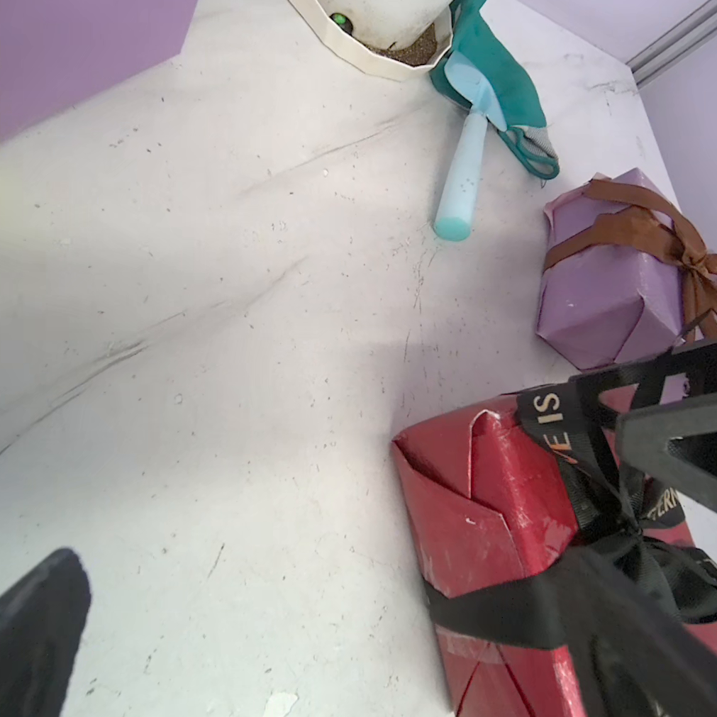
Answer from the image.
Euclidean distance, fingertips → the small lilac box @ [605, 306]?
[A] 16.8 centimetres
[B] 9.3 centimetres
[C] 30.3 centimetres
C

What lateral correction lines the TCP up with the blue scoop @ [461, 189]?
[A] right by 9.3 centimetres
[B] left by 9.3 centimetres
A

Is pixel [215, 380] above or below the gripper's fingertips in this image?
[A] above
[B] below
A

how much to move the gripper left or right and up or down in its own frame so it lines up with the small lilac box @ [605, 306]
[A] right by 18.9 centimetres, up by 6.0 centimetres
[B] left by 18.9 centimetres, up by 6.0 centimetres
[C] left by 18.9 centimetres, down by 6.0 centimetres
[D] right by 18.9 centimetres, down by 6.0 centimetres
D

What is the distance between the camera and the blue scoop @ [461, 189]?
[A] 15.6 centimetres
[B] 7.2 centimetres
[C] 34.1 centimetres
C

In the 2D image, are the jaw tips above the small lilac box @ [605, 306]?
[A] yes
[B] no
B

